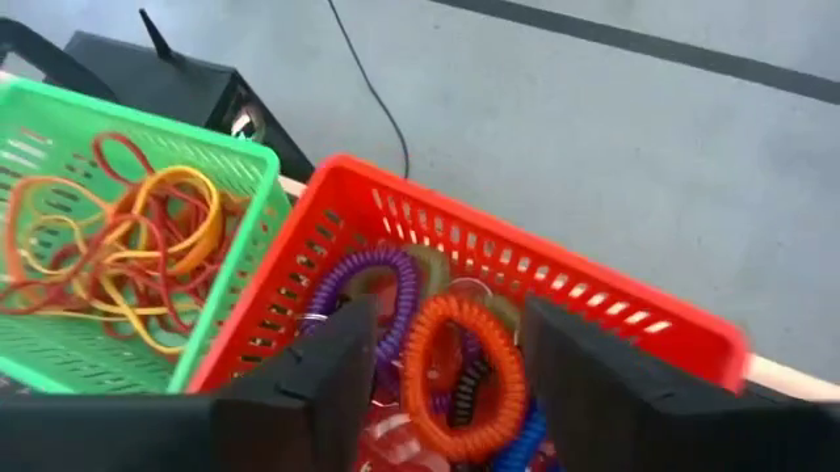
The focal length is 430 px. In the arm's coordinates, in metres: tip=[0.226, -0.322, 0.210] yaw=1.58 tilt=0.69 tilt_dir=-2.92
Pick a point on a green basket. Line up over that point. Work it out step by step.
Green basket: at (253, 211)
Where the gripper would land: (469, 331)
Gap right in the picture ≈ -0.078 m
Gap up in the picture ≈ 0.044 m
Picture right, in the arm's axes = (cos(yaw), sin(yaw)) = (cos(1.58), sin(1.58)) = (-0.009, 1.000)
Picture up, in the arm's axes = (-sin(yaw), cos(yaw)) = (-1.000, -0.009)
Move = gap right × picture right + gap up × picture up = -0.078 × (-0.009, 1.000) + 0.044 × (-1.000, -0.009) = (-0.043, -0.078) m
Target = tip + move = (0.226, -0.322) + (-0.043, -0.078) = (0.183, -0.400) m
Length of the move = √((-0.043)² + (-0.078)²) = 0.089 m
Lined up to begin with (within 0.02 m)? 0.089 ≥ 0.02, so no
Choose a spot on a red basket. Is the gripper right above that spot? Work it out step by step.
Red basket: at (393, 215)
Where the gripper would land: (469, 331)
Gap right in the picture ≈ -0.030 m
Gap up in the picture ≈ 0.047 m
Picture right, in the arm's axes = (cos(yaw), sin(yaw)) = (cos(1.58), sin(1.58)) = (-0.009, 1.000)
Picture up, in the arm's axes = (-sin(yaw), cos(yaw)) = (-1.000, -0.009)
Move = gap right × picture right + gap up × picture up = -0.030 × (-0.009, 1.000) + 0.047 × (-1.000, -0.009) = (-0.047, -0.030) m
Target = tip + move = (0.226, -0.322) + (-0.047, -0.030) = (0.179, -0.352) m
Length of the move = √((-0.047)² + (-0.030)²) = 0.056 m
Lined up (within 0.02 m)? 0.056 ≥ 0.02, so no
